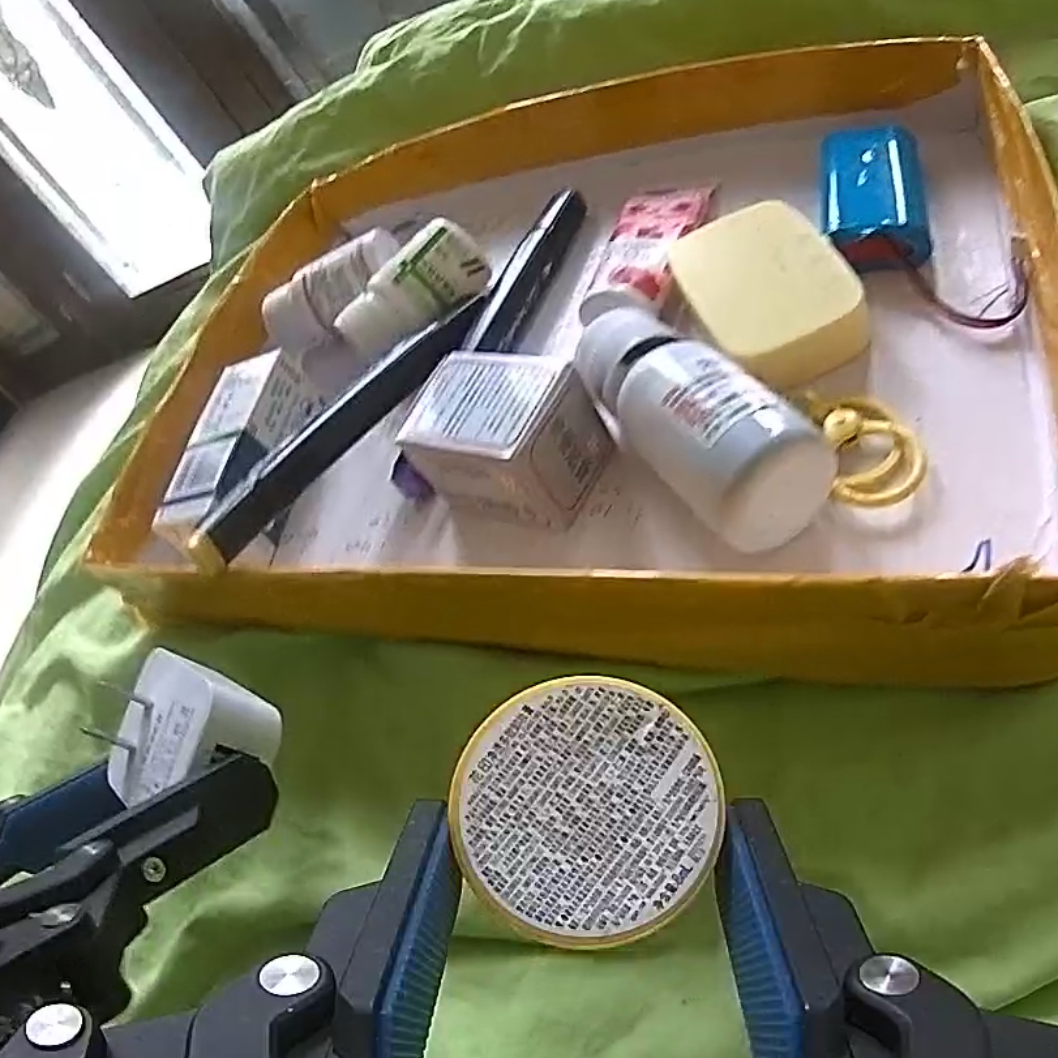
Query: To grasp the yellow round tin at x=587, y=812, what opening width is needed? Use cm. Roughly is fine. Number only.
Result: 4
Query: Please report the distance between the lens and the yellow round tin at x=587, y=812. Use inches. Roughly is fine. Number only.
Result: 4
